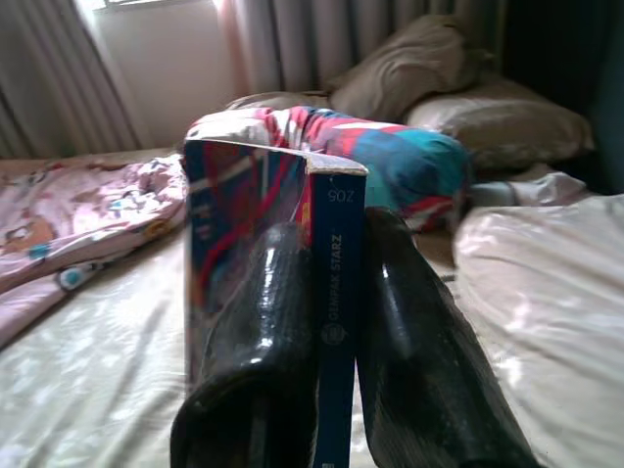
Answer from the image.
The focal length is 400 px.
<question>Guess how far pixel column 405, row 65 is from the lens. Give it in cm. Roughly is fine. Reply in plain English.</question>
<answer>Along the camera's viewing axis, pixel column 405, row 65 is 104 centimetres out.</answer>
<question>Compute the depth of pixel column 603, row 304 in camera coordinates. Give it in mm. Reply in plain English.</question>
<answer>Seen from the camera, pixel column 603, row 304 lies at a depth of 472 millimetres.</answer>
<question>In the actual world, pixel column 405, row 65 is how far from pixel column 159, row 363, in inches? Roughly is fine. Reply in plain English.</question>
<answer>Straight-line distance, pixel column 405, row 65 to pixel column 159, row 363: 37 inches.</answer>
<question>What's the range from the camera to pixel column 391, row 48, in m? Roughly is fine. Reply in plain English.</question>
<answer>In this image, the depth of pixel column 391, row 48 is roughly 1.09 metres.</answer>
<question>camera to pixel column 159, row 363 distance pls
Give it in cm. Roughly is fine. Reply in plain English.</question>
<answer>Along the camera's viewing axis, pixel column 159, row 363 is 62 centimetres out.</answer>
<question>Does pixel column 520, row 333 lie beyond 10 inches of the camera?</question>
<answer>Yes</answer>
